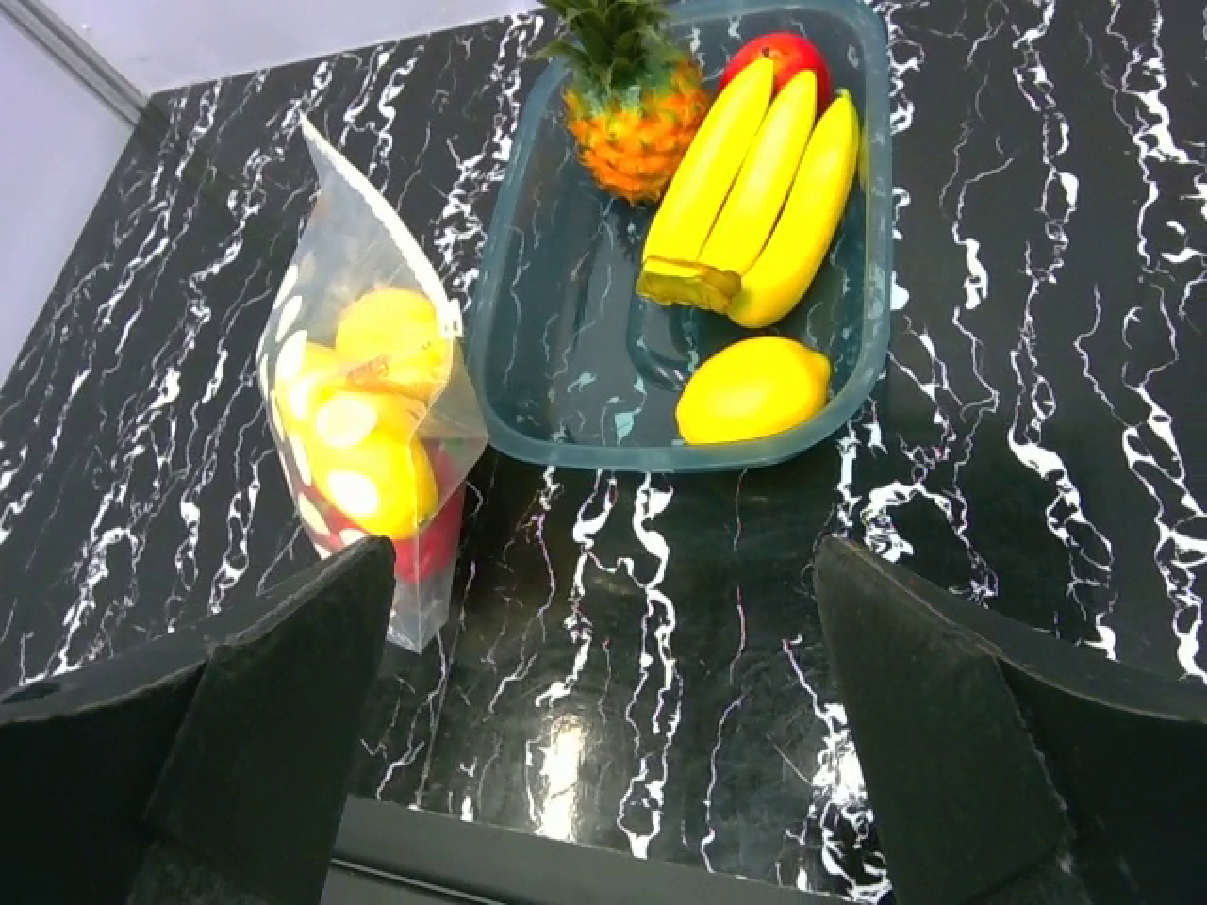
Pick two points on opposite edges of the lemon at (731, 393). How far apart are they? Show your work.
Actual size ≈ 8.9 cm
Opposite edges: (677, 407), (831, 369)
Size in the image = √((831 − 677)² + (407 − 369)²) = 159 px
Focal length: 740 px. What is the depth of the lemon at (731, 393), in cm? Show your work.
Distance from the camera = focal length × actual size / size in the image = 740 × 8.9 / 159 = 41.4 cm
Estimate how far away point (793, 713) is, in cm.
39.4
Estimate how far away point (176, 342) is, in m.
0.686
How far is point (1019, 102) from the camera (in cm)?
50.0
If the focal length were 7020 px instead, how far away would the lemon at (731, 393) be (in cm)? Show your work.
Distance from the camera = focal length × actual size / size in the image = 7020 × 8.9 / 159 = 392.9 cm
